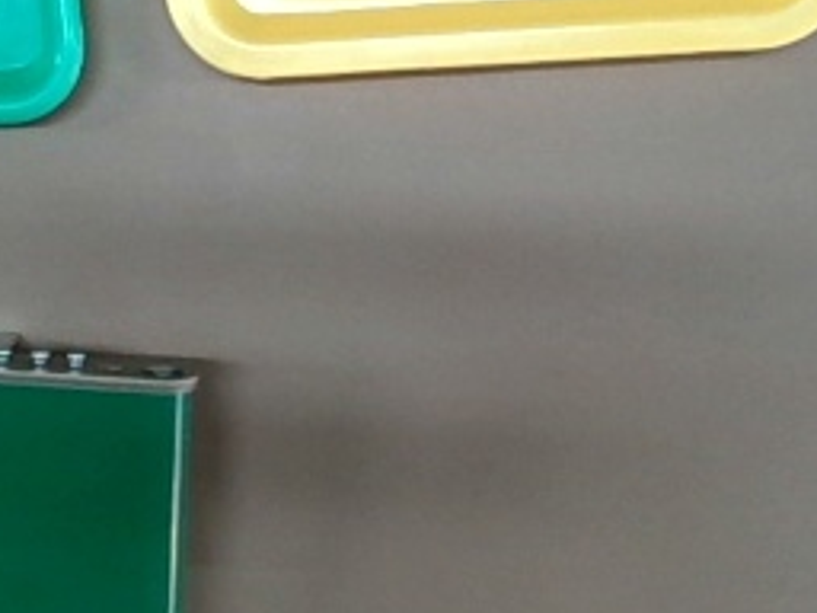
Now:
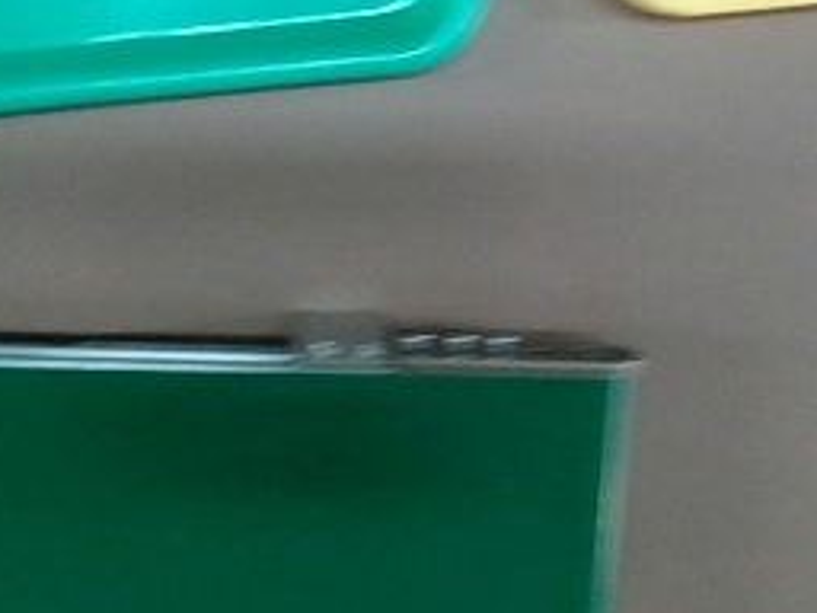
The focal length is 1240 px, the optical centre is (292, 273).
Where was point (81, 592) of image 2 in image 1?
out of view
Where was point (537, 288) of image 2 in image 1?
[153, 317]
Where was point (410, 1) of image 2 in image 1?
[30, 60]
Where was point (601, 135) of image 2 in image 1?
[205, 182]
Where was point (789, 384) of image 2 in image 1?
[381, 413]
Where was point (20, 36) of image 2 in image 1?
out of view
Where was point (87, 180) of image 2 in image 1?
out of view
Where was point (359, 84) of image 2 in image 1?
out of view
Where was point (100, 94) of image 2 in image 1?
out of view
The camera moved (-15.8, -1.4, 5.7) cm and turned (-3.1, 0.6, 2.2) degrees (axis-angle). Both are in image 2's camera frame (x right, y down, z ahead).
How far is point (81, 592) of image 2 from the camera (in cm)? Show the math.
Match in image 1: out of view, so can't triangulate
Depth ~ 43.1 cm
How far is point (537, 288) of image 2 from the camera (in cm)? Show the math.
Match in image 1: (153, 317)
Lens distortion: small
With the camera's turn undone = (153, 317) rotated by (3.1, -0.6, -2.2) degrees = (140, 255)
Parallax in x = 140 - 537 = -397 px
Pixels from centre = 140 - 292 = -152 px
Depth = (focal length * move right - pixels from centre * move ahead) / parallax = (1240 * (-15.8) - (-152) * 5.7) / (-397) = (-19592 - (-866.4)) / (-397) = -18725.6 / (-397) = 47.2 cm
